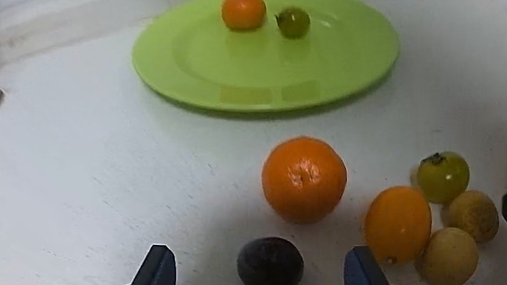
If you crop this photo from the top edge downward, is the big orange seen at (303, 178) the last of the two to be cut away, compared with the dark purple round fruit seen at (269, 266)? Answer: No.
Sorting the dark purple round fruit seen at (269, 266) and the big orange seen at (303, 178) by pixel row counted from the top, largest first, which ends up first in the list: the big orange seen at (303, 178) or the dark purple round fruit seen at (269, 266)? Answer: The dark purple round fruit.
